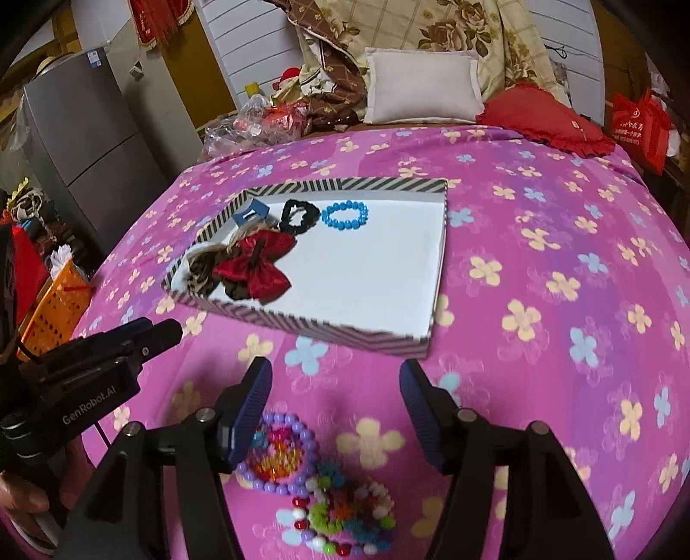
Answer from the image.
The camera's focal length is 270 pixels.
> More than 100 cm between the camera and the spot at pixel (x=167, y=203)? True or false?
False
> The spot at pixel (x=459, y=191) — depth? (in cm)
32.7 cm
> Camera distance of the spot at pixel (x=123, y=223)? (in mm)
1027 mm
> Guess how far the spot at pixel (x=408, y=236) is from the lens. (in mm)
287 mm
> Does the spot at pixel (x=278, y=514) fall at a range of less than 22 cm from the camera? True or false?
True
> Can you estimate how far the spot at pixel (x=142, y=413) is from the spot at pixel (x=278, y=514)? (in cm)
19.8 cm
